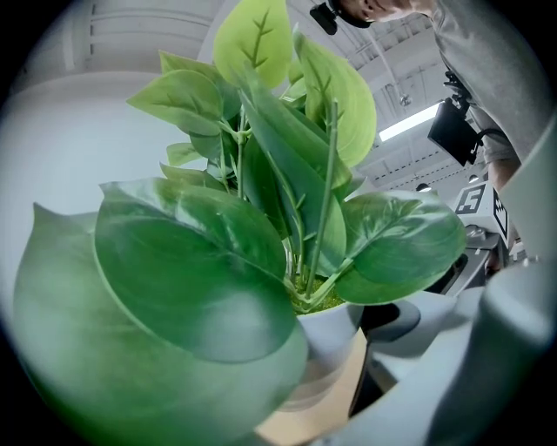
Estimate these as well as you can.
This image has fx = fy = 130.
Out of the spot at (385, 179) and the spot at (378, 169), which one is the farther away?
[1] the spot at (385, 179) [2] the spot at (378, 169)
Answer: 1
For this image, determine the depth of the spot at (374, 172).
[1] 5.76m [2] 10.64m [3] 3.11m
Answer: 3
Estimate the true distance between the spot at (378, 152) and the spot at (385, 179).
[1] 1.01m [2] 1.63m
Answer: 2
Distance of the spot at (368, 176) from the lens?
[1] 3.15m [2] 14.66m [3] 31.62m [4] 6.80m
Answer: 1
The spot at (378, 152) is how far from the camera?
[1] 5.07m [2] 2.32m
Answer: 2
